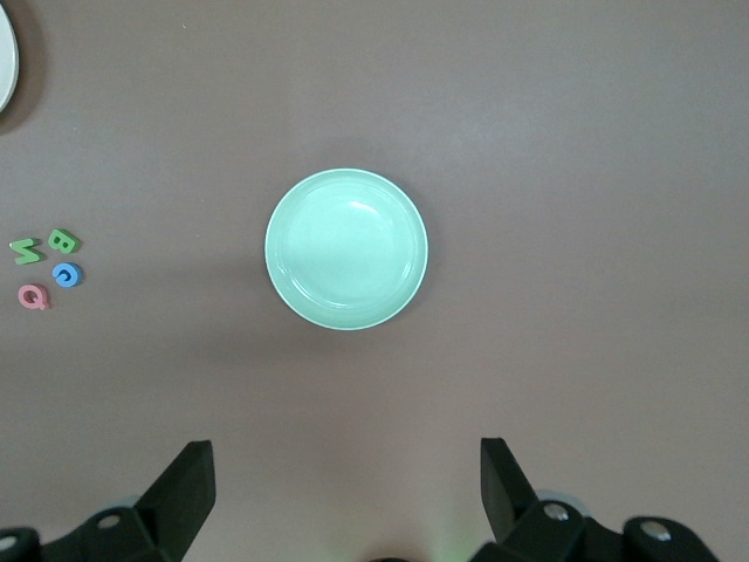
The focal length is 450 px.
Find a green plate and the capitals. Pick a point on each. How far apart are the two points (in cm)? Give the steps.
Green plate: at (346, 248), depth ≈ 57.1 cm
Capitals: at (64, 241), depth ≈ 57.4 cm
Offset in the image plane ≈ 36.2 cm
Depth offset = 57.4 − 57.1 = 0.3 cm
Total distance = √(offset in the image plane² + depth offset²) = √(36.2² + 0.3²) = 36.2 cm
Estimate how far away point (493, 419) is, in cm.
61.6
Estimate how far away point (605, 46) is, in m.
0.521
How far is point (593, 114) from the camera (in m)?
0.536
